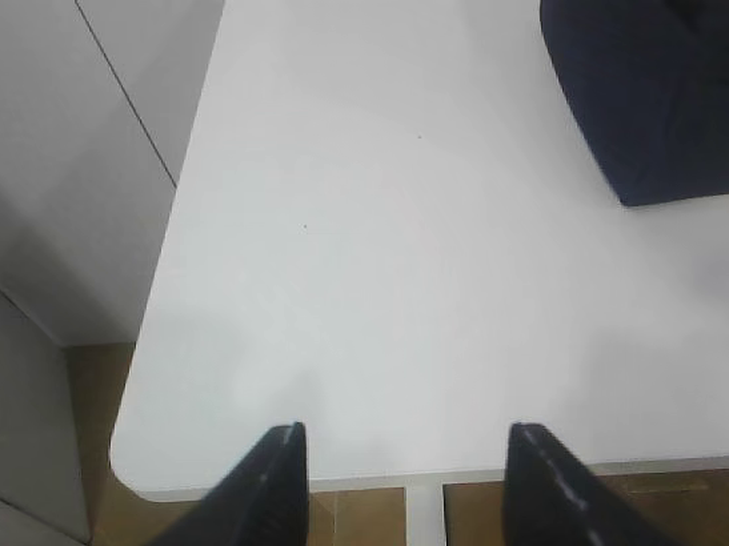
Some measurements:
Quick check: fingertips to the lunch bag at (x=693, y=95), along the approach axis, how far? 0.23 m
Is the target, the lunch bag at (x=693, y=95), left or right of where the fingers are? right
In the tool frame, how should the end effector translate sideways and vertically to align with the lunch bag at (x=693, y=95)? right: 0.14 m / up: 0.05 m
